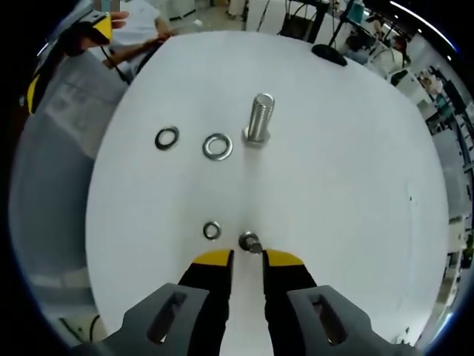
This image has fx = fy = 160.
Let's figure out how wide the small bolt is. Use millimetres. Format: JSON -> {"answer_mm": 23}
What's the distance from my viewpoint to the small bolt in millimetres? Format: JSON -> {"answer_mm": 152}
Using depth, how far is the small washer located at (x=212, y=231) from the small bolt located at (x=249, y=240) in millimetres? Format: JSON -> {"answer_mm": 39}
